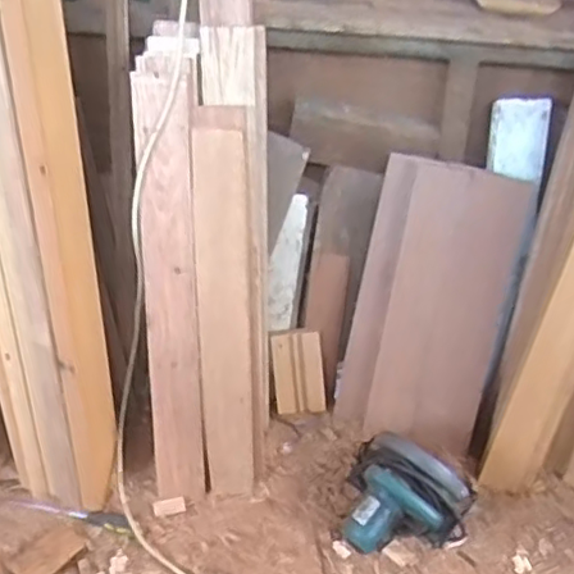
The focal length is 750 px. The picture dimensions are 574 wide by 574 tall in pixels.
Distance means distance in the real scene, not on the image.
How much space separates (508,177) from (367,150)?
277mm

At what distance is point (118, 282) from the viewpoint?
1.589m

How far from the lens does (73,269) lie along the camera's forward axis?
50.09 inches

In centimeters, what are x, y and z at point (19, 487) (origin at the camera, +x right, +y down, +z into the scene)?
(-53.6, 40.4, 150.2)

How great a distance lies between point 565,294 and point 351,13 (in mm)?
622

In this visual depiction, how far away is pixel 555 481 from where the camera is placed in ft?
4.902

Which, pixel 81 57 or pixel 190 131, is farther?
pixel 81 57

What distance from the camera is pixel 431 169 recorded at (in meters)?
1.426

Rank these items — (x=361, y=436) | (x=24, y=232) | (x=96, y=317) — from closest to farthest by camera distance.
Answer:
(x=24, y=232)
(x=96, y=317)
(x=361, y=436)

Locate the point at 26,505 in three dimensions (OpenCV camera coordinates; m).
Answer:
(-0.515, 0.432, 1.474)

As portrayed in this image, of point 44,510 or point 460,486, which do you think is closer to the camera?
point 460,486

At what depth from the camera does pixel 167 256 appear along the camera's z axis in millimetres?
1320

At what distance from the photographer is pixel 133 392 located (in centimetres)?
157.3

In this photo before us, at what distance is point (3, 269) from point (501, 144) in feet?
3.069

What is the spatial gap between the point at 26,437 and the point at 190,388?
337mm

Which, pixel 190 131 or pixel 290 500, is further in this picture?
pixel 290 500

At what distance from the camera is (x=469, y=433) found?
1498 millimetres

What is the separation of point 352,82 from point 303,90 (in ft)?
0.327

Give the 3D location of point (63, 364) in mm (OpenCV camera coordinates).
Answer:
(-390, 137, 1323)

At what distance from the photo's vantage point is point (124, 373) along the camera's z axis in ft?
5.184

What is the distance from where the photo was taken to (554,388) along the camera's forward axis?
1395mm

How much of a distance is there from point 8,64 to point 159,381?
0.579 m

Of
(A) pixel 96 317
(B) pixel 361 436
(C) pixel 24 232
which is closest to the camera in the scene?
(C) pixel 24 232
